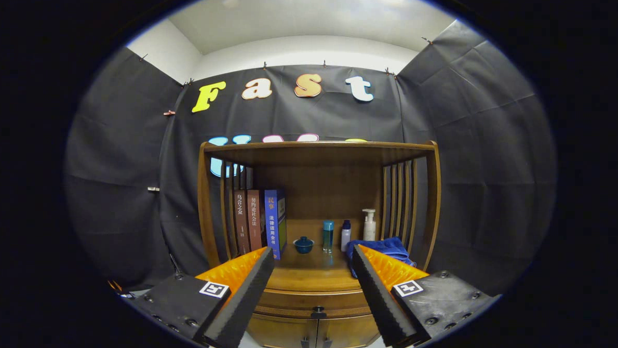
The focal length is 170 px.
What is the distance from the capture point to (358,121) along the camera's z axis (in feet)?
3.839

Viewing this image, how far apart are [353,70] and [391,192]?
4.394 ft

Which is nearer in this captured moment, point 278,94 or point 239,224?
point 239,224

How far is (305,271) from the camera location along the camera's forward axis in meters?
0.429

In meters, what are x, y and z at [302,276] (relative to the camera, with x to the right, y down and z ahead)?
(-0.020, 0.329, 0.396)

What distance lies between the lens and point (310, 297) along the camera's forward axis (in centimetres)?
30.1

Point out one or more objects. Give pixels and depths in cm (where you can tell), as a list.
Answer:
- small blue lidded bowl (304, 244): 58.1 cm
- countertop (311, 277): 39.1 cm
- pump bottle (369, 225): 61.0 cm
- blue cloth (387, 246): 45.3 cm
- small dark knob (318, 312)
- wooden cabinet (317, 215): 72.0 cm

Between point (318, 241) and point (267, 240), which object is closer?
point (267, 240)

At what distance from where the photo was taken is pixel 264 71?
4.158 feet

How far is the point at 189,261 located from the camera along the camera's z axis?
39.19 inches

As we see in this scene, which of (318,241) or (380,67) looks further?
(380,67)

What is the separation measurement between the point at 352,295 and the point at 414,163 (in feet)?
1.536

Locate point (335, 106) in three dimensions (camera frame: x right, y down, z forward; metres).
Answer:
(0.199, -0.586, 1.189)

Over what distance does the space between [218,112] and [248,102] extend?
27.8 cm

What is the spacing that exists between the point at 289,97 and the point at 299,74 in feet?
1.023

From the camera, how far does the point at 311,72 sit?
1.245 metres

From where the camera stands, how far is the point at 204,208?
34.4 cm

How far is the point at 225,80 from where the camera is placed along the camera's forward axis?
127.0 cm
